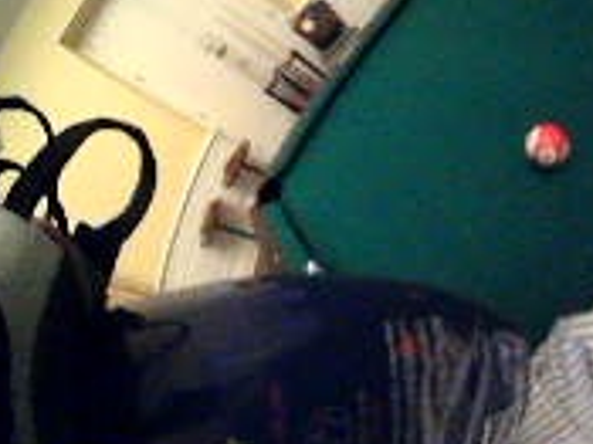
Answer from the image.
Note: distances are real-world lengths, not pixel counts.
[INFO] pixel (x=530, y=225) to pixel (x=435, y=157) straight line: 20.6 centimetres
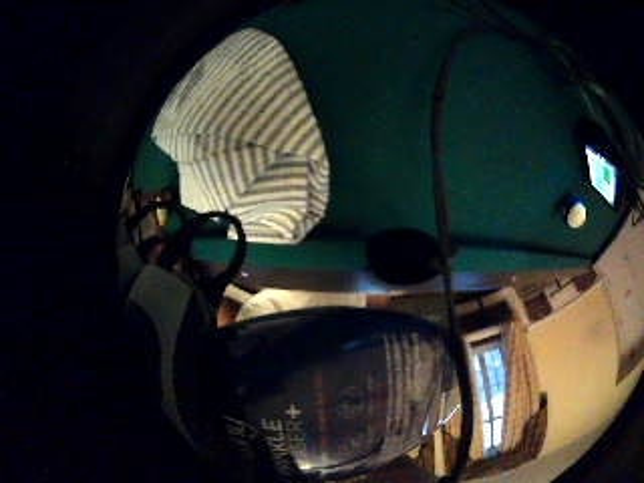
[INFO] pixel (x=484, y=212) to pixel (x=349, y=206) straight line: 17.9 centimetres
